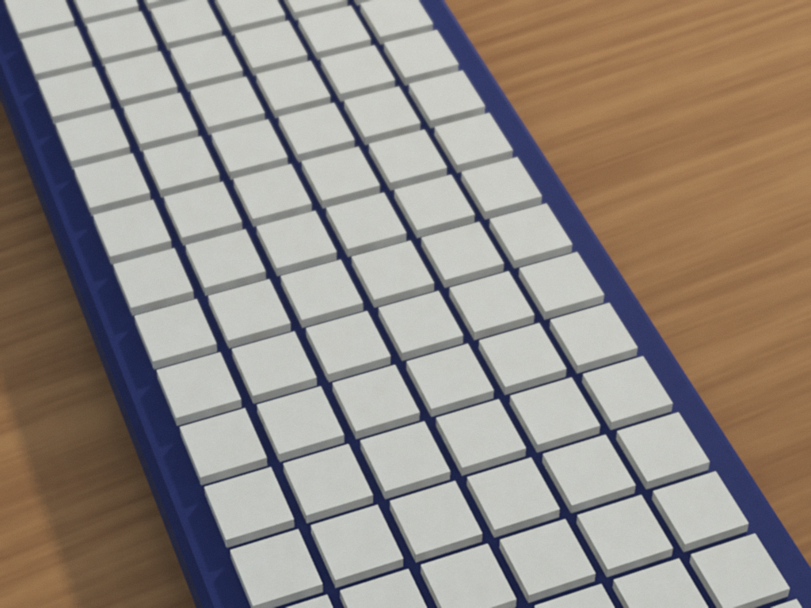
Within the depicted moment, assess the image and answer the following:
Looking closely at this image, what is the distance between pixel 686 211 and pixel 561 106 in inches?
2.10

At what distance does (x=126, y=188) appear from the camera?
52.6cm

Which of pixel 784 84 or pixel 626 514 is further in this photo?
pixel 784 84

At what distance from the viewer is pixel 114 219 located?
1.701 ft

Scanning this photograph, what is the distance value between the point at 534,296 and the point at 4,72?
0.17 meters

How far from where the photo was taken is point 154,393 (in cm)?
48.2

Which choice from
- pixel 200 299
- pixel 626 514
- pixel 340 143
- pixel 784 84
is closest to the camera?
pixel 626 514

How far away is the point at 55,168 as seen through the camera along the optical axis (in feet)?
1.76

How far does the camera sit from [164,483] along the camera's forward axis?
0.46 meters

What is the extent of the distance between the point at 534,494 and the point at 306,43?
173 millimetres

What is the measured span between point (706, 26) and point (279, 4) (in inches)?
5.01

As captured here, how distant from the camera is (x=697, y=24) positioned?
60.1cm

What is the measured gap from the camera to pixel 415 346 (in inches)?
19.25

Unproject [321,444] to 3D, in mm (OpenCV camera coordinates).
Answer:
(-19, 33, 469)

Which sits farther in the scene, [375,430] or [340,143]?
[340,143]

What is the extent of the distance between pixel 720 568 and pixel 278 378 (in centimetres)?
11.4

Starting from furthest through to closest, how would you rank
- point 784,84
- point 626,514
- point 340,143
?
1. point 784,84
2. point 340,143
3. point 626,514

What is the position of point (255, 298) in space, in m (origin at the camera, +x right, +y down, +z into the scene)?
(-0.037, -0.001, 0.500)

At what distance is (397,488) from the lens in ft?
1.51

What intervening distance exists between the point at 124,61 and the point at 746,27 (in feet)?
0.61

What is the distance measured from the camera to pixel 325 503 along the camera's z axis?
1.497 ft

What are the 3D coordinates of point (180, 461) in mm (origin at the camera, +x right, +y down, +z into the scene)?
(-52, 37, 468)
